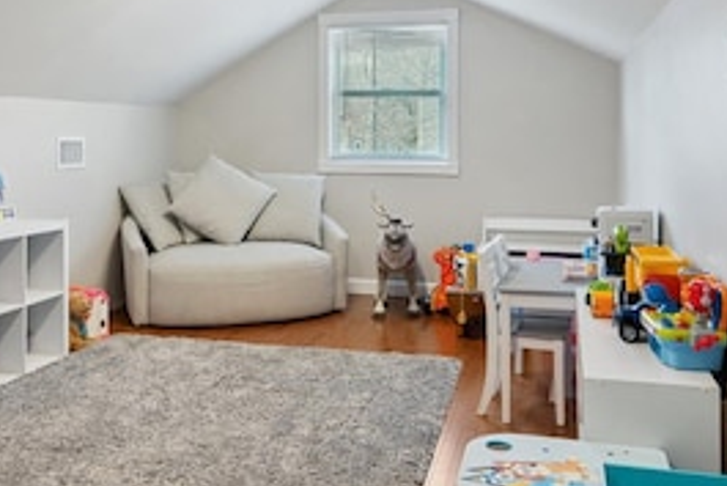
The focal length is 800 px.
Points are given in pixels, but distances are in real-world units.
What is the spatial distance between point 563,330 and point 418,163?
2468 millimetres

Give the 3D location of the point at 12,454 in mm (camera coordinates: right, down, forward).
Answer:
(-1290, 764, 2895)

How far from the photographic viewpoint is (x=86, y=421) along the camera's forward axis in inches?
128

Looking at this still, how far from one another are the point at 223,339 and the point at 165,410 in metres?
1.26

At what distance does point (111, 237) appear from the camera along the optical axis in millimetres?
5249

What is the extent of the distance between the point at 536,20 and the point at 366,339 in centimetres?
235

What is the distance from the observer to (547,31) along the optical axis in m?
5.47

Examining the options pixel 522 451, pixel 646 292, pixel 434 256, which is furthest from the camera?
pixel 434 256

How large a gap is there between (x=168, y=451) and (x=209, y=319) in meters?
1.98

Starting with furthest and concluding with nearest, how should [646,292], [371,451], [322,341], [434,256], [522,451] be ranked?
[434,256], [322,341], [371,451], [646,292], [522,451]

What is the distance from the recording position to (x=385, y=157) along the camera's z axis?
5963 mm

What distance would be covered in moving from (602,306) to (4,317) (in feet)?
9.22

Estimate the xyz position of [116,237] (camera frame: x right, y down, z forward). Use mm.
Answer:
(-1691, -48, 5317)

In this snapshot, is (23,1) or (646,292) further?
(23,1)

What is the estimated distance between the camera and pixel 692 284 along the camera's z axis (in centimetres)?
233

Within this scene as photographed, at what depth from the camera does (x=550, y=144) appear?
5649 millimetres

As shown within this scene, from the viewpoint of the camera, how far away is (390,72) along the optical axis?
5.92 meters

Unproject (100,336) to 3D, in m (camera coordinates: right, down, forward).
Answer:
(-1.53, 0.53, 4.55)

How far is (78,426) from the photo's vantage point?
318 cm

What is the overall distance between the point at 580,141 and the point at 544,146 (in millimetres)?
239

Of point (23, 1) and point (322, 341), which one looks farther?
point (322, 341)

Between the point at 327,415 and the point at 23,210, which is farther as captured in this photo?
the point at 23,210

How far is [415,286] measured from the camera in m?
5.44
